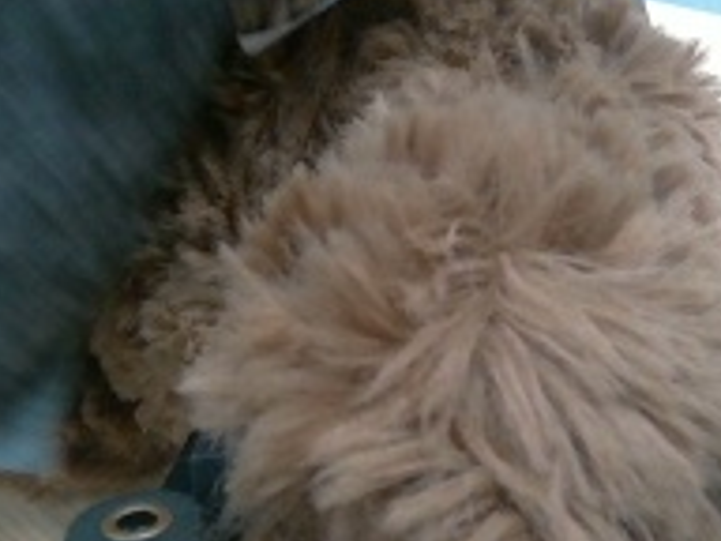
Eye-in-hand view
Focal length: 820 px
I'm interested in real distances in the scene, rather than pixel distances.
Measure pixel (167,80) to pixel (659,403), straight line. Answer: 8.4 cm
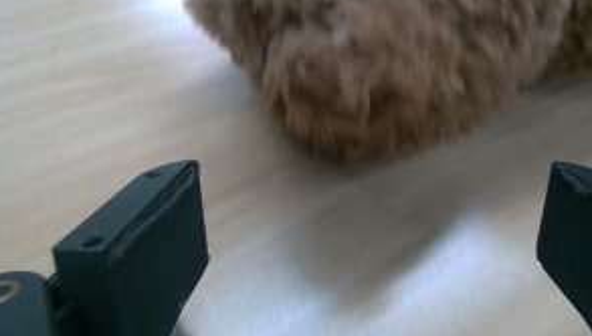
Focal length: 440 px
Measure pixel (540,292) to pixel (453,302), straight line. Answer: 3.5 cm
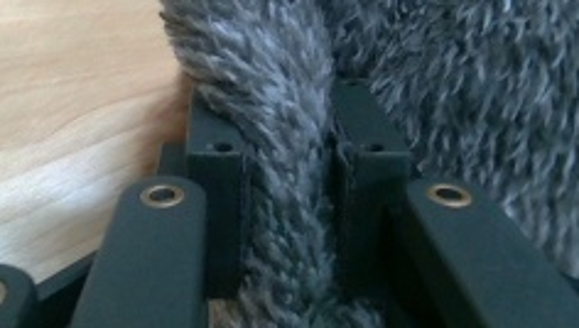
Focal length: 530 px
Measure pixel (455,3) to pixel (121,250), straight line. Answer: 9.7 cm
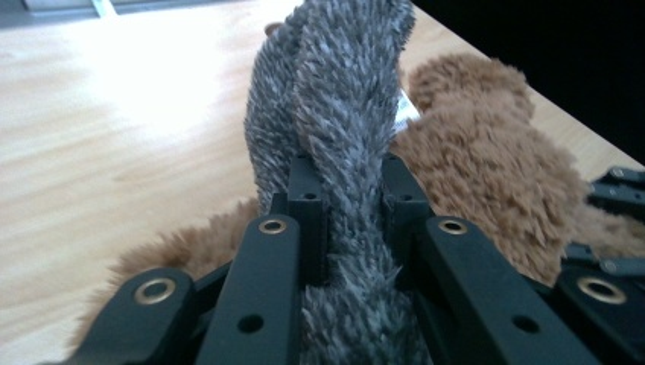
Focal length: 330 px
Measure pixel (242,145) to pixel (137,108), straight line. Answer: 9.5 cm
